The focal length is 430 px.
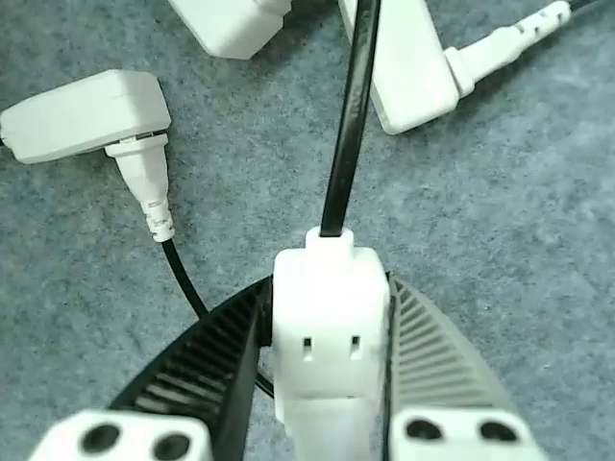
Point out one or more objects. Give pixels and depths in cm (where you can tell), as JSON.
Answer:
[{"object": "white connector", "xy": [330, 335], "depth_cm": 11.2}, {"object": "carpet", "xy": [500, 249], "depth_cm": 16.0}, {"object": "black cord", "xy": [348, 125]}, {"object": "plug", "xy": [87, 112], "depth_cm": 13.9}]

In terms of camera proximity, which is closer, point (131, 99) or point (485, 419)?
point (485, 419)

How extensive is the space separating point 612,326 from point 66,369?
0.762 ft

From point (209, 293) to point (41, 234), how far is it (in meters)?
0.077

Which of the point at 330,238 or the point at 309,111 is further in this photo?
the point at 309,111

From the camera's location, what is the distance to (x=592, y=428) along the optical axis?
17.5 centimetres

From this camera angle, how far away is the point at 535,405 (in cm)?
17.5

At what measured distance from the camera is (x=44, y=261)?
0.190 metres

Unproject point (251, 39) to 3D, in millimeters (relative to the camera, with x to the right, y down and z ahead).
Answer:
(-17, -59, 135)

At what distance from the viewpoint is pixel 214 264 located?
0.585 ft

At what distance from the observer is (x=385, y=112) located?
12.7 centimetres

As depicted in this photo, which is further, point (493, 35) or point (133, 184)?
point (133, 184)

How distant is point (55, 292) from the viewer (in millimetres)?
193

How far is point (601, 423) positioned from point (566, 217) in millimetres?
89

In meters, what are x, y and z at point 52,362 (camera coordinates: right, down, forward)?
(-0.120, 0.062, 0.204)

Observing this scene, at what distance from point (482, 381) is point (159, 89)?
0.457ft

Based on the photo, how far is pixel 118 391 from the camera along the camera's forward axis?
20.4 cm

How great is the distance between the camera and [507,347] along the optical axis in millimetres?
170
